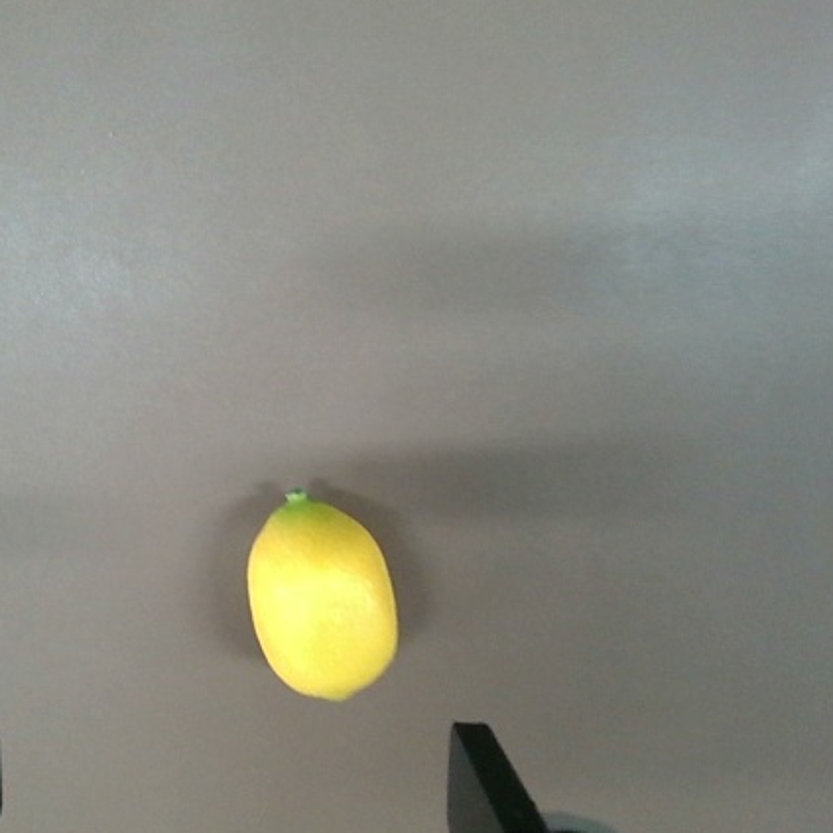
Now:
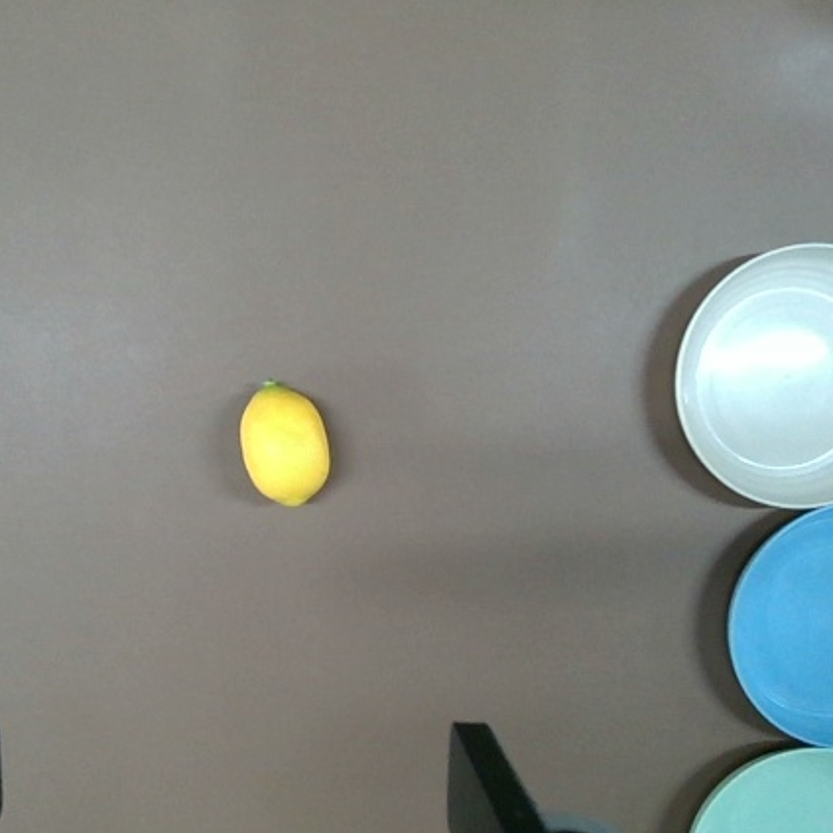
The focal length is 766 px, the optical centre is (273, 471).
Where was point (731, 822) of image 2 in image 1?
out of view
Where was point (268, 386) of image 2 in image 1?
[295, 505]
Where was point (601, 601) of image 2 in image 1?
[803, 805]
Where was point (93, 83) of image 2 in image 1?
out of view
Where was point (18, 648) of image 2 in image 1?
out of view
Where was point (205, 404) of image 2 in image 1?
[186, 518]
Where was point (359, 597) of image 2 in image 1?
[428, 797]
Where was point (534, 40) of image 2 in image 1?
out of view
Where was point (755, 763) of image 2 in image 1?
out of view
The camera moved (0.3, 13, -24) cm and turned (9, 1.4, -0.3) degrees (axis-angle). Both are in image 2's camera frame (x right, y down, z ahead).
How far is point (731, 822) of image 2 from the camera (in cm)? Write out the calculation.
In image 1: out of view, so can't triangulate
Depth by eye ≈ 60.7 cm
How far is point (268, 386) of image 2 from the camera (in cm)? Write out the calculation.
In image 1: (295, 505)
Lens distortion: small
Without the rotation = (295, 505) rotated by (-9, -1.4, 0.3) degrees = (276, 627)
Disparity in y = 627 − 386 = 241 px
Pixels from centre = 627 − 471 = 156 px
Depth = (focal length × move down − pixels from centre × move ahead) / disparity = (766 × 13 − 156 × (-24)) / 241 = (9958 − (-3744)) / 241 = 13702 / 241 = 56.9 cm
